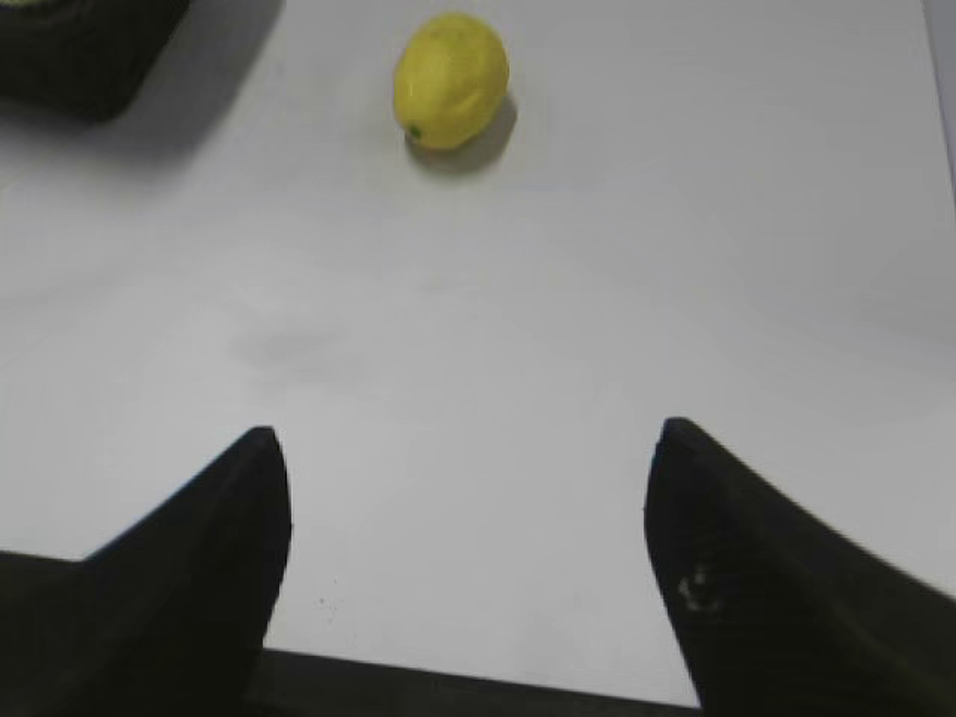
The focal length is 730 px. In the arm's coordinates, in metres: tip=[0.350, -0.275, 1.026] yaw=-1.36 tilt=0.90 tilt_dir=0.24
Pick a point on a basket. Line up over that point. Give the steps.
Basket: at (76, 67)
Going straight down, the gripper lands at: (486, 627)
Gap right in the image ~ -0.204 m
Gap up in the image ~ 0.262 m
Image right, in the arm's axes = (cos(yaw), sin(yaw)) = (cos(-1.36), sin(-1.36)) = (0.209, -0.978)
Image up, in the arm's axes = (-sin(yaw), cos(yaw)) = (0.978, 0.209)
Move = gap right * image right + gap up * image up = -0.204 * (0.209, -0.978) + 0.262 * (0.978, 0.209) = (0.214, 0.254) m
Target = tip + move = (0.350, -0.275) + (0.214, 0.254) = (0.564, -0.021) m
Length of the move = sqrt(0.214**2 + 0.254**2) = 0.332 m
Lined up before moving (within 0.02 m)? 0.332 >= 0.02, so no
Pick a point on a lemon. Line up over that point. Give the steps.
Lemon: at (450, 76)
Going straight down, the gripper lands at: (486, 627)
Gap right in the image ~ -0.014 m
Gap up in the image ~ 0.266 m
Image right, in the arm's axes = (cos(yaw), sin(yaw)) = (cos(-1.36), sin(-1.36)) = (0.209, -0.978)
Image up, in the arm's axes = (-sin(yaw), cos(yaw)) = (0.978, 0.209)
Move = gap right * image right + gap up * image up = -0.014 * (0.209, -0.978) + 0.266 * (0.978, 0.209) = (0.257, 0.069) m
Target = tip + move = (0.350, -0.275) + (0.257, 0.069) = (0.607, -0.206) m
Length of the move = sqrt(0.257**2 + 0.069**2) = 0.266 m
Lined up before moving (within 0.02 m)? 0.266 >= 0.02, so no
